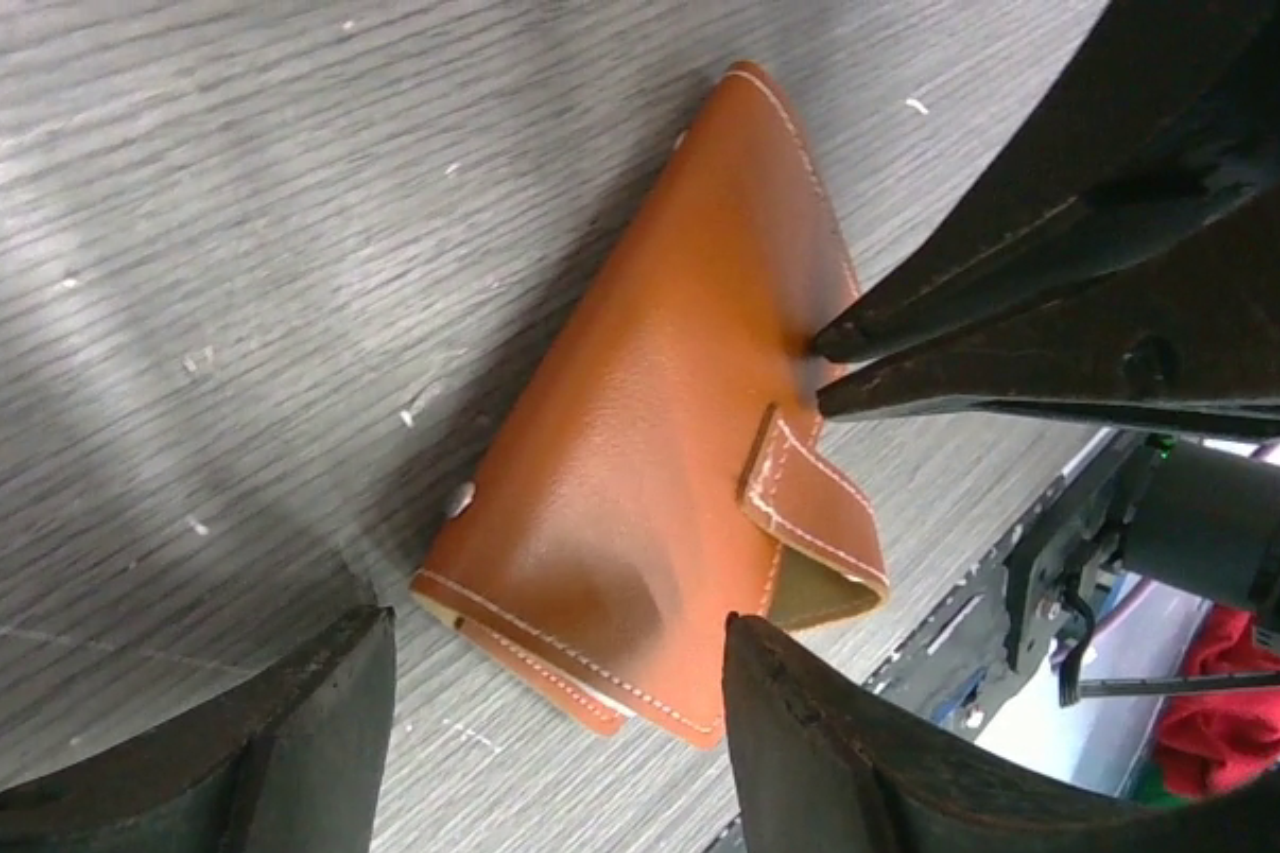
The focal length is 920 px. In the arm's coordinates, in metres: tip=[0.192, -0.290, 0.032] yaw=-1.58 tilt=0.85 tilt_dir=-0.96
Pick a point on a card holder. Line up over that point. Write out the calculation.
Card holder: at (665, 514)
Where the gripper would land: (553, 625)
Error right in the picture ≈ 0.023 m
Error up in the picture ≈ 0.013 m
Picture right, in the arm's axes = (cos(yaw), sin(yaw)) = (cos(-1.58), sin(-1.58)) = (-0.009, -1.000)
Picture up, in the arm's axes = (-sin(yaw), cos(yaw)) = (1.000, -0.009)
Move = error right · picture right + error up · picture up = 0.023 · (-0.009, -1.000) + 0.013 · (1.000, -0.009) = (0.013, -0.023) m
Goal = tip + move = (0.192, -0.290) + (0.013, -0.023) = (0.205, -0.313) m
Distance to move = √(0.013² + (-0.023)²) = 0.026 m
Lined up already (within 0.02 m)? 0.026 ≥ 0.02, so no
